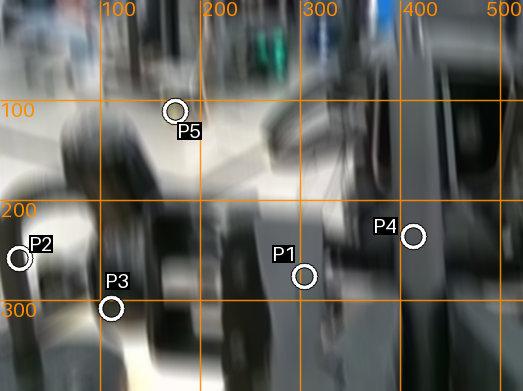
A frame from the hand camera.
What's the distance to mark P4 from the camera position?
0.103 meters
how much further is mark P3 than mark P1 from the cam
0.305 meters
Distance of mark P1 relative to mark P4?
0.050 meters
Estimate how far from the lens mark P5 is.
4.284 meters
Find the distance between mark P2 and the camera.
0.517 meters
